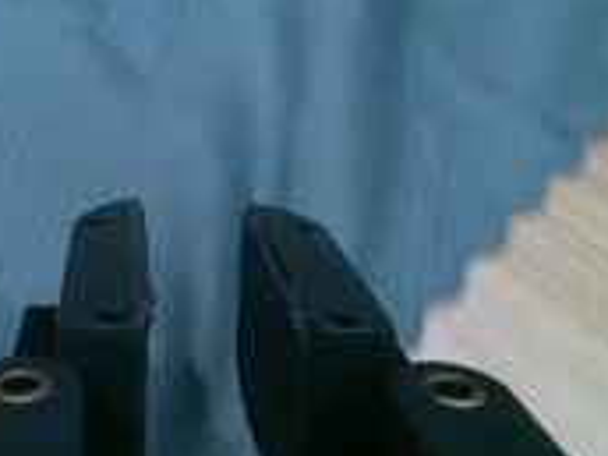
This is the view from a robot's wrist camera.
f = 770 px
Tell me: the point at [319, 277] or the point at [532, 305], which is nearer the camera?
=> The point at [319, 277] is nearer the lens.
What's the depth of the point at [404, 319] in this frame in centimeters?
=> That's 14.1 centimetres.
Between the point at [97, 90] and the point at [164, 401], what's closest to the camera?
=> That's the point at [164, 401].
